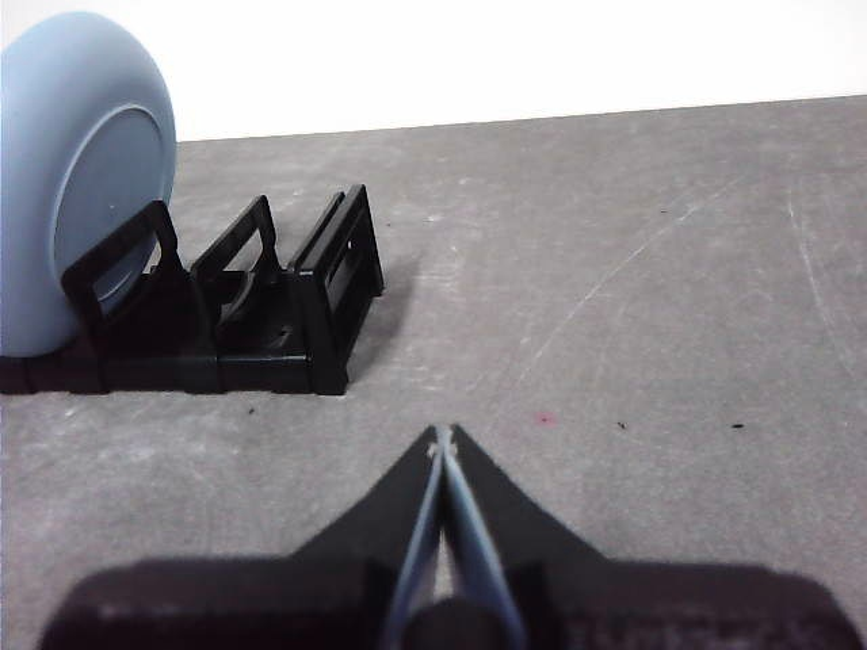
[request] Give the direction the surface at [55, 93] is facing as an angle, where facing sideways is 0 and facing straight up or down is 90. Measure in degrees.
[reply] 1
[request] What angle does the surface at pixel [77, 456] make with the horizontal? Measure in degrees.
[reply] 0
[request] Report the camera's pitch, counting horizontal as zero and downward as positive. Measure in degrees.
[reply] 34
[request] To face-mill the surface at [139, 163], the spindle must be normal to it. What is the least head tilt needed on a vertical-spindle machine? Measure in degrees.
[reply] 62
